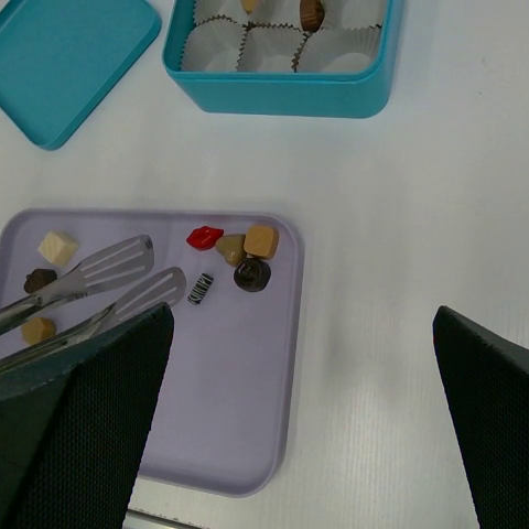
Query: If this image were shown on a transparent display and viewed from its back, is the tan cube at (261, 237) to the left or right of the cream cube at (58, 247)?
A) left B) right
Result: A
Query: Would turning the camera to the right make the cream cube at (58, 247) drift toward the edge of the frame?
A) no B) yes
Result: B
